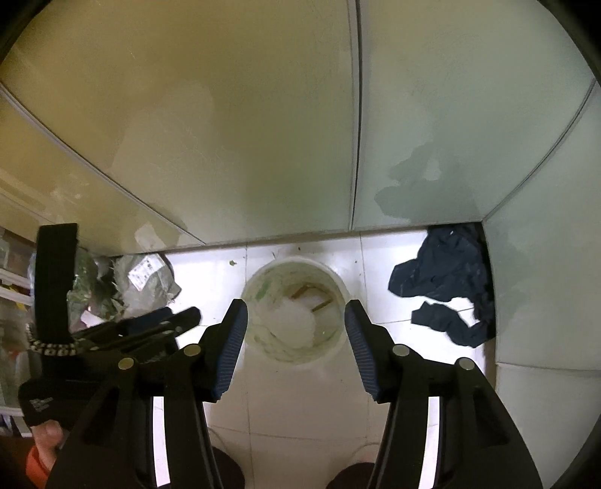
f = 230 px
Question: Calculate the distance from the white label located at <144, 277> to the dark blue cloth located at <447, 278>. In millimeters, please. Format: JSON
Answer: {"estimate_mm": 751}

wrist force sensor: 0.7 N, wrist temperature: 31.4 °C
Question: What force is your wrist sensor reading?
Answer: 0.7 N

Question: How far does the camera sit from the white label located at <144, 277> (millimeters)? Format: JSON
Answer: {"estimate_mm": 521}

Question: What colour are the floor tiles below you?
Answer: White

Question: Please identify which of the surface at <247, 90> and the dark blue cloth located at <447, 278> is nearest the camera. Format: JSON
Answer: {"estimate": "surface at <247, 90>"}

Question: Give the 3D distance separating the surface at <315, 111> and the spot located at <305, 289>. In millimeters, please. Format: JSON
Answer: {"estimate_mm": 364}

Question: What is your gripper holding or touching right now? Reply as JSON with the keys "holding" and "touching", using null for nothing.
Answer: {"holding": null, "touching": null}

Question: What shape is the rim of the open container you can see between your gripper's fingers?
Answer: Round

